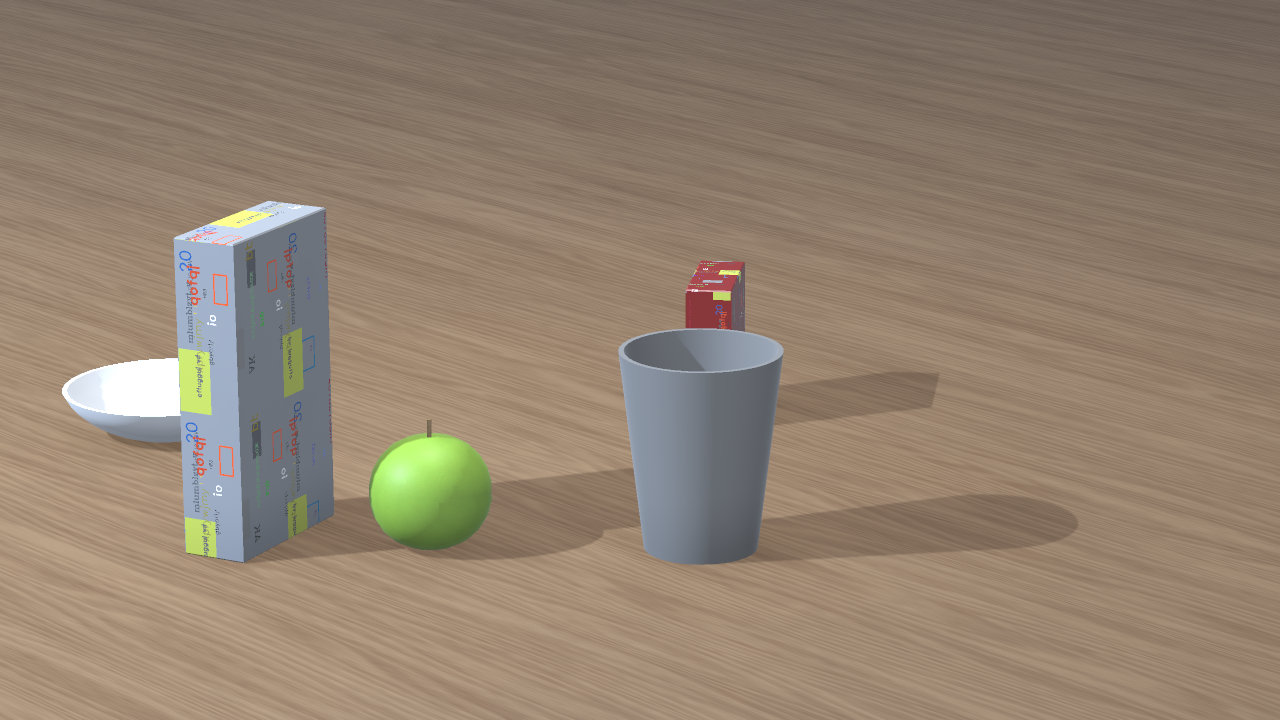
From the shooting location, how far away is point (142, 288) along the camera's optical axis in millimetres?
2701

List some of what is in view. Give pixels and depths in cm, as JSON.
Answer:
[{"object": "box", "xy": [254, 379], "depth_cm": 211.4}]

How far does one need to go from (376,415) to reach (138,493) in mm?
203

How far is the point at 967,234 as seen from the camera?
2842 mm

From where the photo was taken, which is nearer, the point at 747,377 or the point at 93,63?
the point at 747,377

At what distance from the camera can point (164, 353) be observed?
2540 millimetres

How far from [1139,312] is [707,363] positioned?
55.4 centimetres

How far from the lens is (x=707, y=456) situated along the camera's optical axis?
2.10m

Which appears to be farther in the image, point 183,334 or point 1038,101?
point 1038,101

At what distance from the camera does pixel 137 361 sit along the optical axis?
2422mm

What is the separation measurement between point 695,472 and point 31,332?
2.170 feet

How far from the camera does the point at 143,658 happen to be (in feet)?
6.51

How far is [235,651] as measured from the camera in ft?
6.54

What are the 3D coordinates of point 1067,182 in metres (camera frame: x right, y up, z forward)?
(0.332, 0.138, 3.002)

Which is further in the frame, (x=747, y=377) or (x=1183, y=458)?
(x=1183, y=458)

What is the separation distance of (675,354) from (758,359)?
48 millimetres

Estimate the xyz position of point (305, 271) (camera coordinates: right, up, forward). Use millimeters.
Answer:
(-186, 49, 2148)

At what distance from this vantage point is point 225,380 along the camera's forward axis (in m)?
2.10
